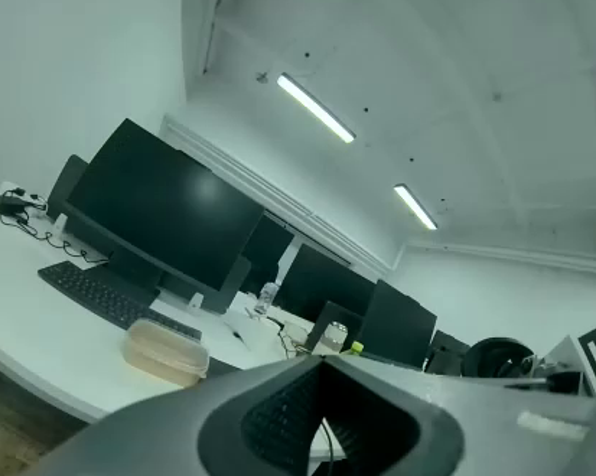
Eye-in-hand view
Is the surface at (391, 204) more remote from the camera than the surface at (263, 182)? yes
Depth reading at the surface at (417, 280)? 3.6 m
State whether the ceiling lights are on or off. The ceiling lights are on.
i need the depth for the tan box at (166, 351) 0.4 m
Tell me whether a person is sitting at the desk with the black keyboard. No, nobody is sitting at that desk in view.
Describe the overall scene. This is a tilted view of an office-like room with white walls and a white ceiling. Several dark monitors stand on white desks, with a black keyboard and a pale tan container in front of the nearest one. Part of a dark gripper fills the bottom of the view.
